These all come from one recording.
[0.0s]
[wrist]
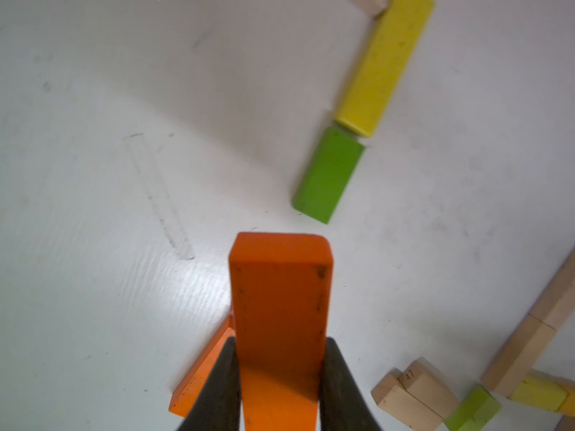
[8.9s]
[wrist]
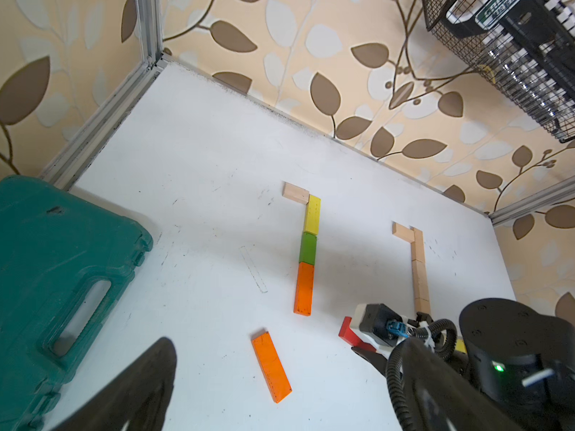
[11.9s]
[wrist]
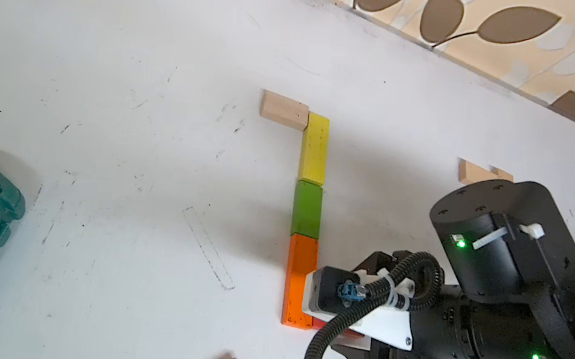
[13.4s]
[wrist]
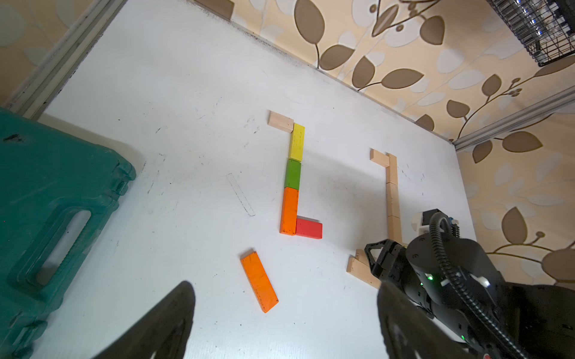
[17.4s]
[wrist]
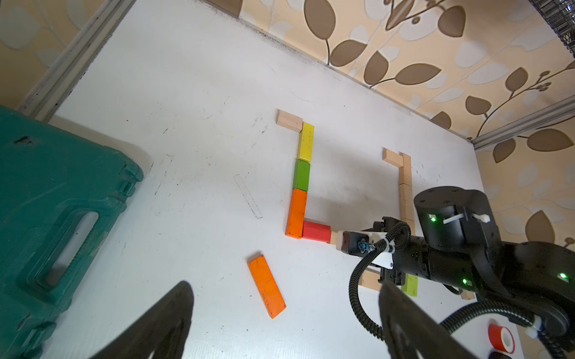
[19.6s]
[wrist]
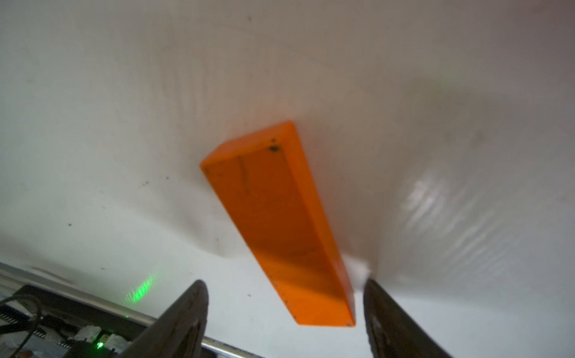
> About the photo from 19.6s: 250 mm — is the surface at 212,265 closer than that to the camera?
Yes
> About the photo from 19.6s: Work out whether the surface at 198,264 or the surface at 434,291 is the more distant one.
The surface at 198,264
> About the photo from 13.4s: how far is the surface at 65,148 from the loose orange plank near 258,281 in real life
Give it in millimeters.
318 mm
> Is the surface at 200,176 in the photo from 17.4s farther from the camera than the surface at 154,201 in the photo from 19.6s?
Yes
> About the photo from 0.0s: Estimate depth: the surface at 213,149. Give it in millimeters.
164 mm
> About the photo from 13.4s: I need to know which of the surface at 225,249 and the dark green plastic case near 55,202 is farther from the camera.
The surface at 225,249
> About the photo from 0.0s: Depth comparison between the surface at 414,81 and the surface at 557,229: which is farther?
The surface at 557,229
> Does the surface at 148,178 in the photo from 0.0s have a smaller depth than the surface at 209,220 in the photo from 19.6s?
No
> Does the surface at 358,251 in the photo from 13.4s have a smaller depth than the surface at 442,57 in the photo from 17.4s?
Yes
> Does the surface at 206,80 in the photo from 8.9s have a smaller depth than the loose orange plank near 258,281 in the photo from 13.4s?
No
